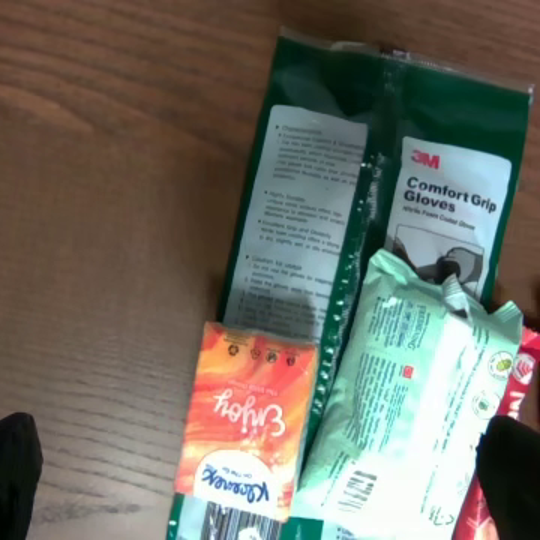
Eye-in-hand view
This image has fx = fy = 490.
Operator: If a robot misplaced the pale green wipes packet at (429, 351) onto the orange tissue packet at (257, 369)'s location, which direction in the image fixes it, left or right?
Robot: Right
Operator: If horizontal pixel positions are counted from the image's left edge, is the pale green wipes packet at (429, 351)'s value smaller or larger than the gripper's?
Robot: Larger
